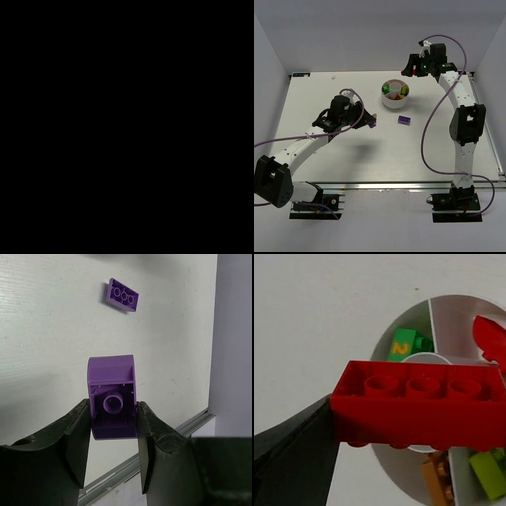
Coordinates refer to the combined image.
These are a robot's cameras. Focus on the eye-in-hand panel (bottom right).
Does the orange lego seen at (436,479) appear closer to the camera than the red lego seen at (420,404) in this picture? -> No
What distance is the green lego seen at (407,344) from the camera at (centimeters)? -> 27
Check whether the distance from the camera to the spot at pixel (313,283) is below 20 cm. -> No
